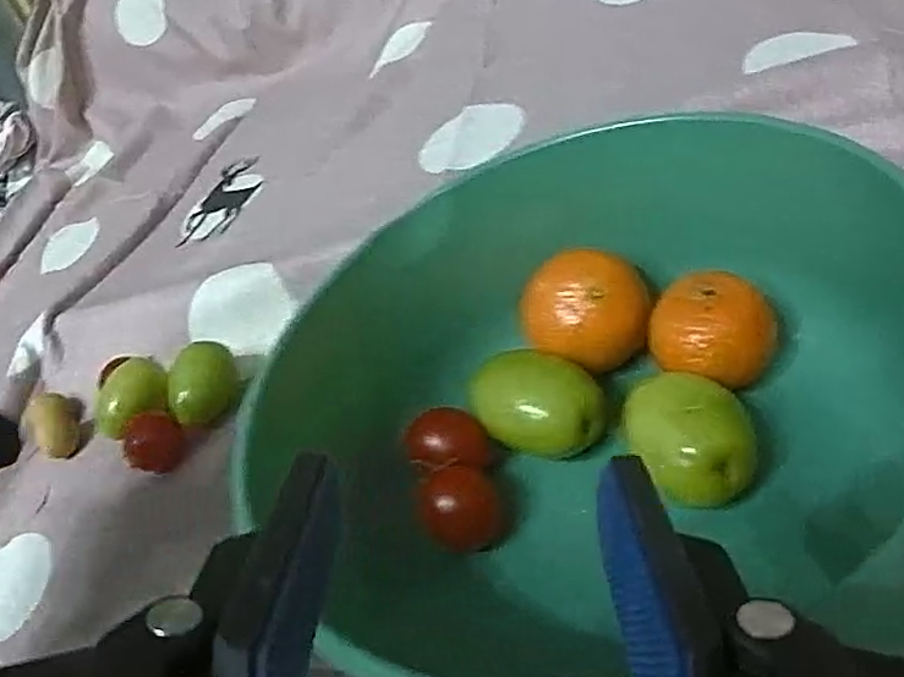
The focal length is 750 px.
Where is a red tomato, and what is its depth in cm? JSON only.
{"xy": [458, 505], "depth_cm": 23.8}
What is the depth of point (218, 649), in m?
0.072
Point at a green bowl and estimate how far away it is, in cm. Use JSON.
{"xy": [880, 505], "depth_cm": 18.8}
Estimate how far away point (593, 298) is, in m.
0.261
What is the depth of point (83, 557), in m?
0.310
